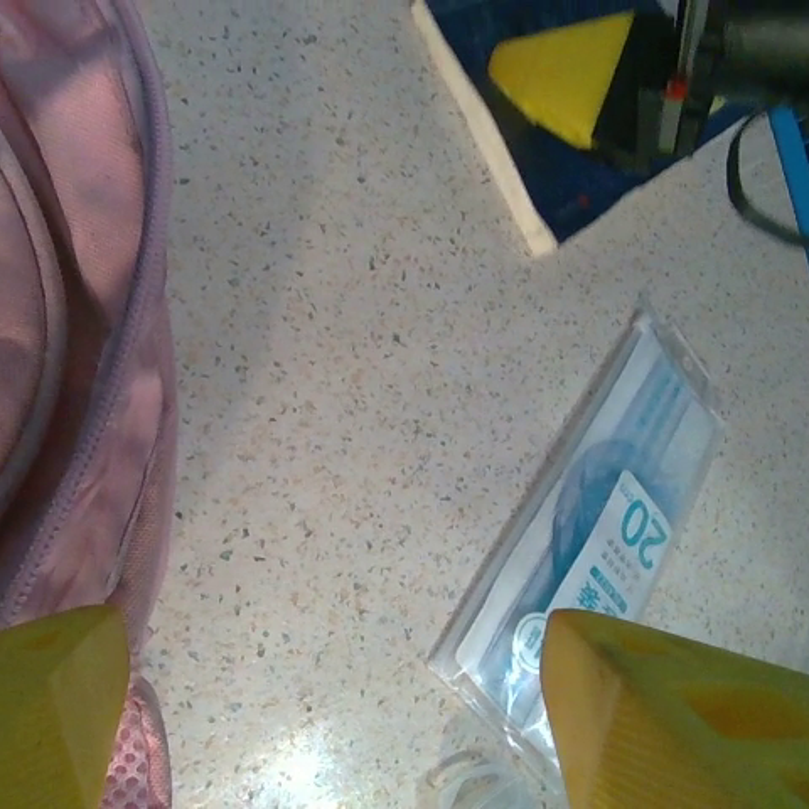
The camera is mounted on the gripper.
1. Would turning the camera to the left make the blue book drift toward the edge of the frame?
yes
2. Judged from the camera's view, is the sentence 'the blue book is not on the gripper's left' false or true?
true
